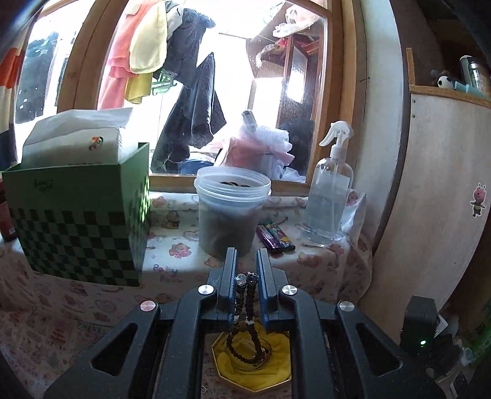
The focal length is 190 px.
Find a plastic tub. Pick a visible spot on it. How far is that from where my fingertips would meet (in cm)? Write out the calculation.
Where the fingertips would meet: at (243, 254), depth ≈ 13.1 cm
Plastic tub: at (229, 209), depth ≈ 21.6 cm
Forward = object depth - fingertip depth = 21.6 - 13.1 = 8.5 cm
Right of the fingertips ≈ -1.7 cm
Down from the fingertips ≈ -2.9 cm
Straight-line distance = sqrt(forward^2 + right^2 + down^2) = sqrt(8.5^2 + (-1.7)^2 + (-2.9)^2) = 9.1 cm
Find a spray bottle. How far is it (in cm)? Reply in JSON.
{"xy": [333, 175], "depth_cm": 28.7}
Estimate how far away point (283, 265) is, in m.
0.25
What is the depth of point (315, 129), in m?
0.40
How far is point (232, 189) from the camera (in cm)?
21.1
